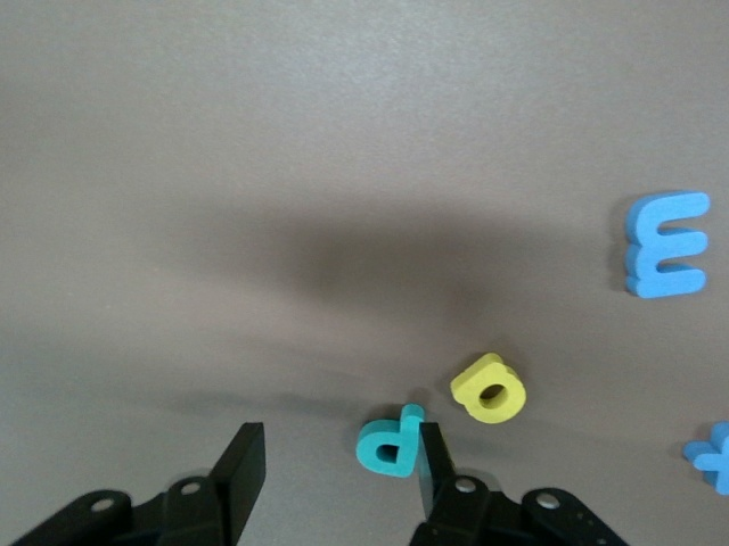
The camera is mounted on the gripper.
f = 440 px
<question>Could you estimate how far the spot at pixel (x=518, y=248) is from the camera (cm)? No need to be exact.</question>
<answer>16 centimeters</answer>
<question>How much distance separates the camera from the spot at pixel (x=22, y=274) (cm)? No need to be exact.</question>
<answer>18 centimeters</answer>
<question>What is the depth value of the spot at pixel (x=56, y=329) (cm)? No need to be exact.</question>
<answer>18 centimeters</answer>
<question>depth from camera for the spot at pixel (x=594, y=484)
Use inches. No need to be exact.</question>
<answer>8 inches</answer>
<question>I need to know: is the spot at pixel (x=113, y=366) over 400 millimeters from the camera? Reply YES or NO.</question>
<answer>NO</answer>
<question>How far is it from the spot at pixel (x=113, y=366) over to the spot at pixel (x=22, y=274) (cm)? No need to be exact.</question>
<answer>5 centimeters</answer>
